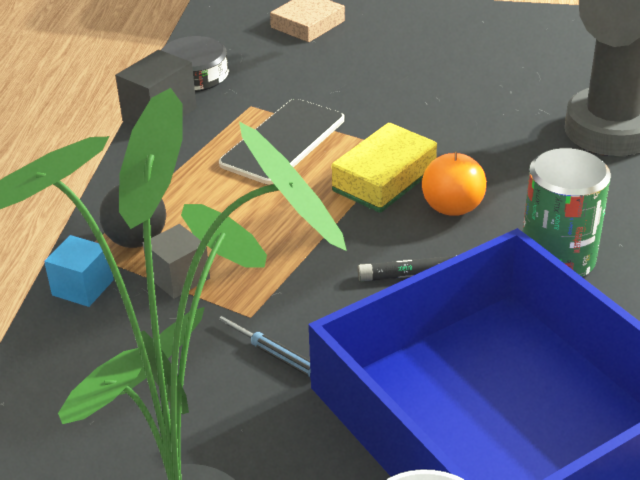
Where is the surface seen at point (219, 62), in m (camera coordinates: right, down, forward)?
(-0.122, -0.216, 1.374)

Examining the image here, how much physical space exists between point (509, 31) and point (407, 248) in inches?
18.73

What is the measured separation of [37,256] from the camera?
211.1 centimetres

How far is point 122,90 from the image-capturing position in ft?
4.271

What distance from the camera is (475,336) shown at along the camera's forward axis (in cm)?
102.8

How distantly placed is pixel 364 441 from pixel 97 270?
1.048 ft

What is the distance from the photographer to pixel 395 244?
114.0 centimetres

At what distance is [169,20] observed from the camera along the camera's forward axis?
9.298ft

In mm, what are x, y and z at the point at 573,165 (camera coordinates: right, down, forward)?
(236, -69, 1050)

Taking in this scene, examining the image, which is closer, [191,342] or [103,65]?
[191,342]

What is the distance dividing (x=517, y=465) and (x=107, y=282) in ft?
1.427

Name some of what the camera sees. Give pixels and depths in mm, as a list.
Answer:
- block [154, 82]: 1279 mm
- can [567, 206]: 1029 mm

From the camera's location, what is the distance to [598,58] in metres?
1.217

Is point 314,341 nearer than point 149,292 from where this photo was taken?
No

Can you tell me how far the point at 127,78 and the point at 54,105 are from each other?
130.3 cm

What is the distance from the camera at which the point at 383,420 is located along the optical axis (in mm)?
880

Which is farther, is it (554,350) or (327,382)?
(554,350)

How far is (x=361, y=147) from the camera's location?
121.2cm
